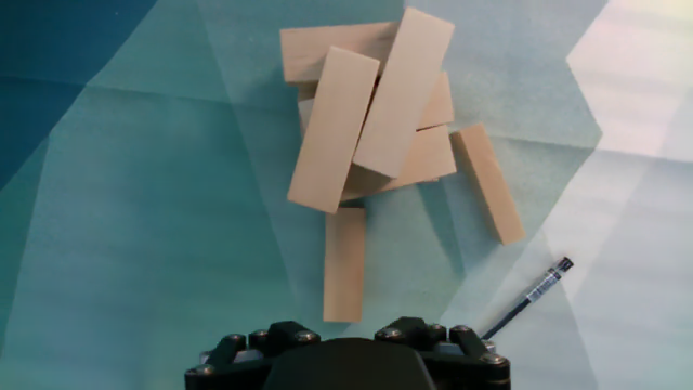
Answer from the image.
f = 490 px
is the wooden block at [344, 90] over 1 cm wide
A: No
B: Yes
B: Yes

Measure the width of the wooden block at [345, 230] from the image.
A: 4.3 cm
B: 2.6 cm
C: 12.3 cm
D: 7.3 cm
B: 2.6 cm

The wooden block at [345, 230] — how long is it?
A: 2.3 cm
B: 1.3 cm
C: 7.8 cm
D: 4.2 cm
C: 7.8 cm

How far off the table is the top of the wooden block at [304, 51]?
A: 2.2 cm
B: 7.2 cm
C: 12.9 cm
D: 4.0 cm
B: 7.2 cm

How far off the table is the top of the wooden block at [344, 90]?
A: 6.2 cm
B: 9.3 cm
B: 9.3 cm

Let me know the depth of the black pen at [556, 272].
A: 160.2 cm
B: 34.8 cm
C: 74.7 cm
B: 34.8 cm

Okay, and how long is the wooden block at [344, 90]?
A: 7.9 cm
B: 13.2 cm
A: 7.9 cm

